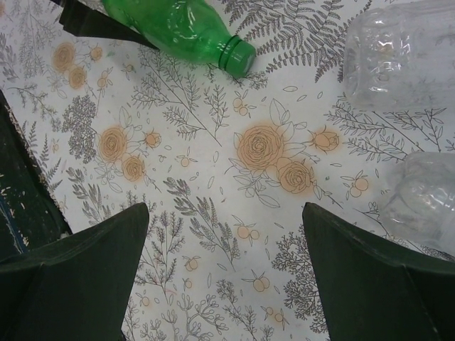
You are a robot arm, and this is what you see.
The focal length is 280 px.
will need to grip the green cap at (237,57), how wide is it
Answer:
29mm
Judging from the image, how far is the green bottle at (185,28) from the green cap at (237,57)?
Answer:
50mm
